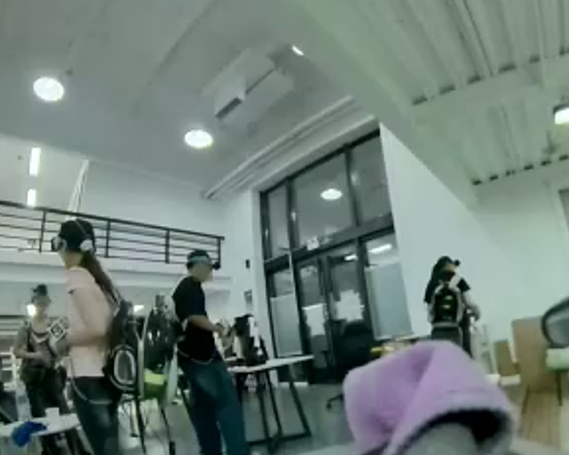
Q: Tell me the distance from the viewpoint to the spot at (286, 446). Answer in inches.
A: I'd estimate 92.4 inches.
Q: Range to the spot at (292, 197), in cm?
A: Approximately 696.5 centimeters.
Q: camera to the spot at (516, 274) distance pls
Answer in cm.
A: Maybe 297.2 centimeters.
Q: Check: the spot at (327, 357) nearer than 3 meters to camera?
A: no
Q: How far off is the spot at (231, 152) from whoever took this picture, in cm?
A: It's roughly 773.0 centimeters from the lens.
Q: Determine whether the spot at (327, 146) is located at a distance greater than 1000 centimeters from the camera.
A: no
